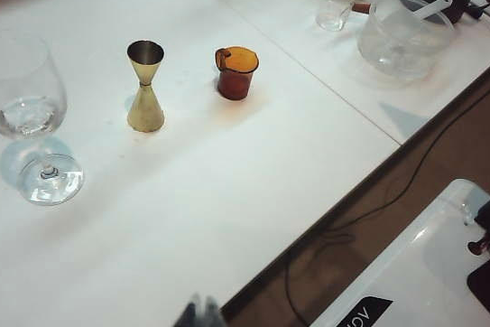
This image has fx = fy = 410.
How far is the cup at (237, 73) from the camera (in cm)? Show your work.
Physical size: about 8.0 cm
Edges: (235, 46), (240, 98)
Size in pixels = sqrt((240 - 235)^2 + (98 - 46)^2) = 52 px
Depth = focal length * physical size / size in pixels = 410 * 8.0 / 52 = 63.1 cm
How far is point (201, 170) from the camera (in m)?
0.56
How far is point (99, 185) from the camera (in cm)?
52.3
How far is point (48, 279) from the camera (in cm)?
44.8
